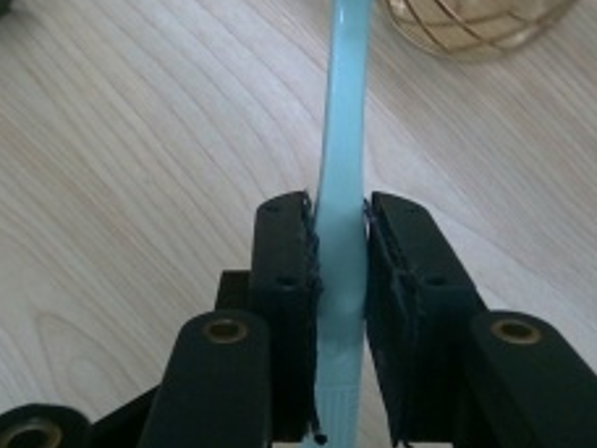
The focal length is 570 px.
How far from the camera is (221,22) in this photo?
20.7 centimetres

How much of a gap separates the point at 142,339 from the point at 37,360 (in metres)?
0.037

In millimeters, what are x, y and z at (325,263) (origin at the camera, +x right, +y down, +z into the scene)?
(5, 7, 100)

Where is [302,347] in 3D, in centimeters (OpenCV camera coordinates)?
(0.1, 1.7, 7.9)

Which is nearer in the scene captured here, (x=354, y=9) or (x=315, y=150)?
(x=354, y=9)

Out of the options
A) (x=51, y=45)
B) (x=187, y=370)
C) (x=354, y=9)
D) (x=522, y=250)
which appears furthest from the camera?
(x=51, y=45)

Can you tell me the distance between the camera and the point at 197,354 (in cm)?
6.7

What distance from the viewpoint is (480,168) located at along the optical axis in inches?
7.64

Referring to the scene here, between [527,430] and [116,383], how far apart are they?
0.162 m

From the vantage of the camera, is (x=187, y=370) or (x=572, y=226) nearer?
(x=187, y=370)

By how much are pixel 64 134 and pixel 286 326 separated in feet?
0.523

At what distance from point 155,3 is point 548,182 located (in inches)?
6.11

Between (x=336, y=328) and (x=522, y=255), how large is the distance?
0.112 meters

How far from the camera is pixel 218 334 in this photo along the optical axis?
73mm

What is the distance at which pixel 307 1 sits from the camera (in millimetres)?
206

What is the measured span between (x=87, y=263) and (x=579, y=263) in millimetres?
166

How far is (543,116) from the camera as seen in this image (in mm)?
195

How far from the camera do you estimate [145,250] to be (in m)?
0.197

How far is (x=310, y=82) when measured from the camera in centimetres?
20.2

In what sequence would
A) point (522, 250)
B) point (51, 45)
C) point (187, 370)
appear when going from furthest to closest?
point (51, 45) → point (522, 250) → point (187, 370)

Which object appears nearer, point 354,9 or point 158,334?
point 354,9

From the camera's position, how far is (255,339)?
7.1 cm

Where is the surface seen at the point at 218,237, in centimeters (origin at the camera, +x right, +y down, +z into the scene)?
(-2.8, 0.4, 19.6)
